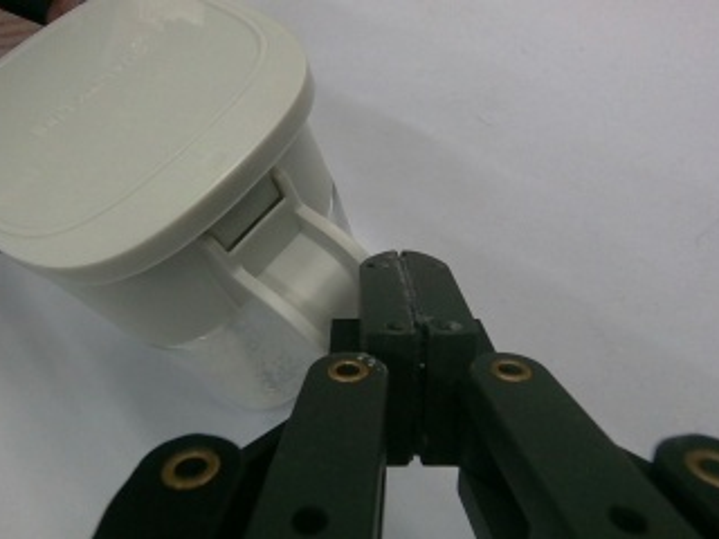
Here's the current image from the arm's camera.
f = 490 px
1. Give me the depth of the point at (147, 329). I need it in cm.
Approximately 11.9 cm.
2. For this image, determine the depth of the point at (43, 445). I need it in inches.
Approximately 7.6 in.
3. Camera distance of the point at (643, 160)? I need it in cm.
Approximately 20.3 cm.
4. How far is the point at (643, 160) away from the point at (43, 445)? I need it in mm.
Approximately 270 mm.
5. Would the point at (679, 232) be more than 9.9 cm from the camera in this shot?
Yes.
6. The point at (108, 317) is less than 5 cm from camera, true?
No.
